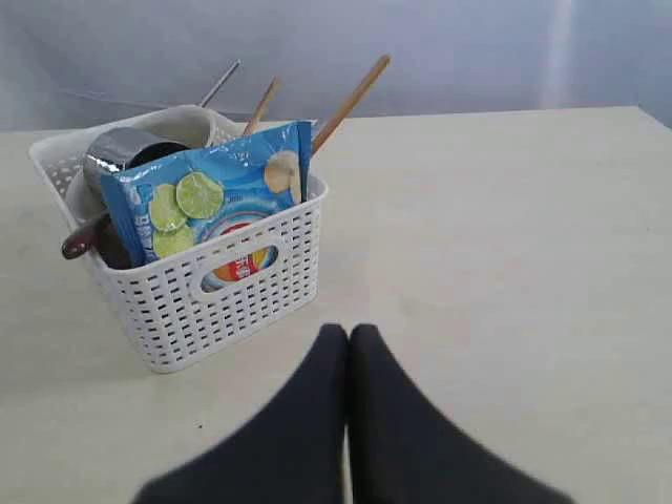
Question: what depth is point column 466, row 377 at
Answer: ~0.329 meters

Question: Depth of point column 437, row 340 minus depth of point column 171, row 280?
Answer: ~0.063 meters

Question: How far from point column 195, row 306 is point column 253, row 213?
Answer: ~0.066 meters

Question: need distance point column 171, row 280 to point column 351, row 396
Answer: ~0.215 meters

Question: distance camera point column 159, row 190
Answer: ~0.285 meters

